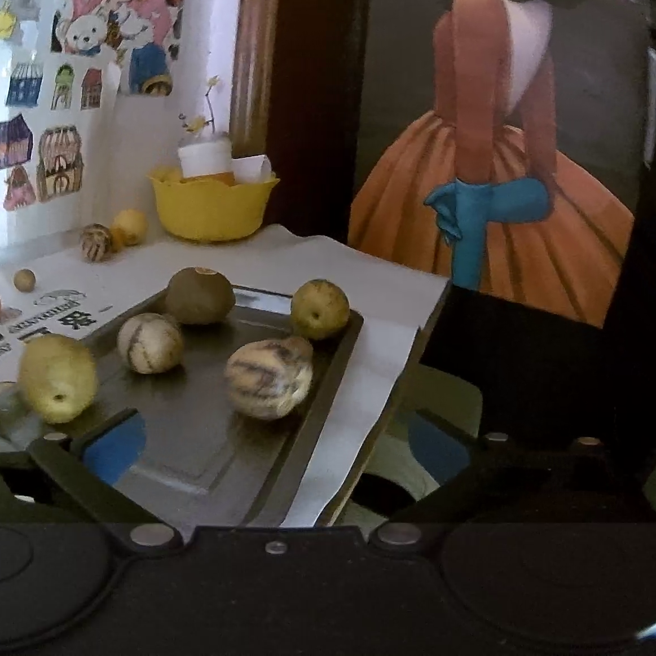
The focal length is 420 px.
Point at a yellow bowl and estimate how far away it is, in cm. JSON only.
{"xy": [207, 211], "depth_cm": 57.9}
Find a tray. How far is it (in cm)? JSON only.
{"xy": [210, 466], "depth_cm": 22.2}
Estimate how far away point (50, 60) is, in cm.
42.1
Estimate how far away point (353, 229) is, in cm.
89.4
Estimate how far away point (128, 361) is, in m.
0.292
